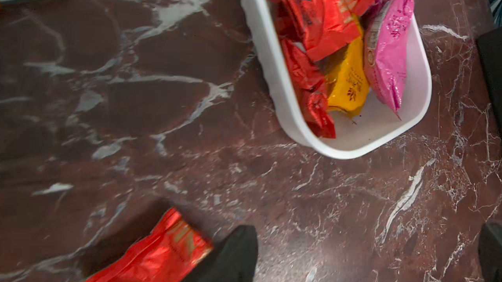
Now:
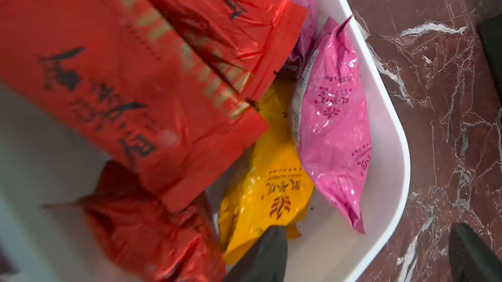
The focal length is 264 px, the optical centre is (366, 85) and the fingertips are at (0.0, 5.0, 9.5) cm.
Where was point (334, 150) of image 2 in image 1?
[394, 57]
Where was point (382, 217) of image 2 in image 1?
[409, 114]
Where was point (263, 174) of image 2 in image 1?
[349, 66]
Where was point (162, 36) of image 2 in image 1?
out of view
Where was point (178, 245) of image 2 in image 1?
[315, 76]
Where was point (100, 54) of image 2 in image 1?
out of view
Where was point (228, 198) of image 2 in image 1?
[329, 74]
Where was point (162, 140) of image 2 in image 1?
[315, 20]
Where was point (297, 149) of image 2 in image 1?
[370, 56]
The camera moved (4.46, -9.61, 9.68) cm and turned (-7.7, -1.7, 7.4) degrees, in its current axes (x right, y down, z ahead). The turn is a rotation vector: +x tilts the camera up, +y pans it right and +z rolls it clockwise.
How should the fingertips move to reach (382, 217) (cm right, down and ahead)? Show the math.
Match in image 1: (409, 114)
Lens distortion: small
With the camera's turn undone = (409, 114) rotated by (7.7, 1.7, -7.4) degrees = (418, 72)
Disparity in y = 72 - 217 = -145 px
Pixels from centre = 72 - 85 = -13 px
Depth = (focal length × move down - pixels from centre × move ahead) / disparity = (264 × (-9.61) - (-13) × 9.68) / (-145) = (-2537.04 - (-125.84)) / (-145) = -2411.2 / (-145) = 16.6 cm
Right of the camera ≈ 1.0 cm
Down from the camera ≈ 7.8 cm
From the fingertips = (right, down, depth) - fingertips = (1.0, 7.8, 16.6) - (0.0, 5.0, 9.5) = (1.0, 2.8, 7.1) cm
Would closing now pinch that exact spot? no
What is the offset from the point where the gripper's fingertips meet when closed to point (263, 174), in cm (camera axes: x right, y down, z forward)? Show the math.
Match in image 1: (349, 66)
Lens distortion: small
With the camera's turn undone = (349, 66) rotated by (7.7, 1.7, -7.4) degrees = (352, 32)
Disparity in y = 32 - 174 = -142 px
Pixels from centre = 32 - 85 = -53 px
Depth = (focal length × move down - pixels from centre × move ahead) / disparity = (264 × (-9.61) - (-53) × 9.68) / (-142) = (-2537.04 - (-513.04)) / (-142) = -2024 / (-142) = 14.3 cm
Right of the camera ≈ -5.6 cm
Down from the camera ≈ 4.5 cm
From the fingertips = (right, down, depth) - fingertips = (-5.6, 4.5, 14.3) - (0.0, 5.0, 9.5) = (-5.6, -0.5, 4.8) cm
Would closing now pinch that exact spot? no
